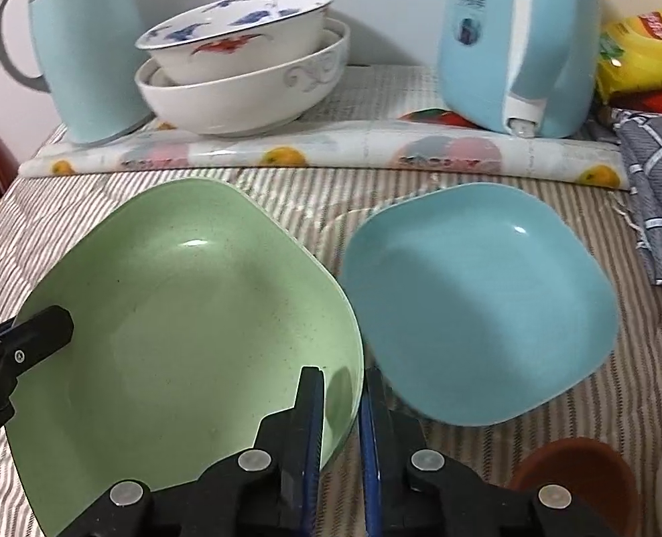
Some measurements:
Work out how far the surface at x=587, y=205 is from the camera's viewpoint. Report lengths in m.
Roughly 0.270 m from the viewpoint.
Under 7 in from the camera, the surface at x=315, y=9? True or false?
False
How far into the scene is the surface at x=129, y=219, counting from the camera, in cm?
The depth is 16.8 cm.
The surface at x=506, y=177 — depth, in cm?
The camera is 29.4 cm from the surface at x=506, y=177.
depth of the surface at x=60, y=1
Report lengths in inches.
The surface at x=60, y=1 sits about 10.5 in away.
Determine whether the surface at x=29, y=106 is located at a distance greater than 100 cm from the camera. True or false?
False
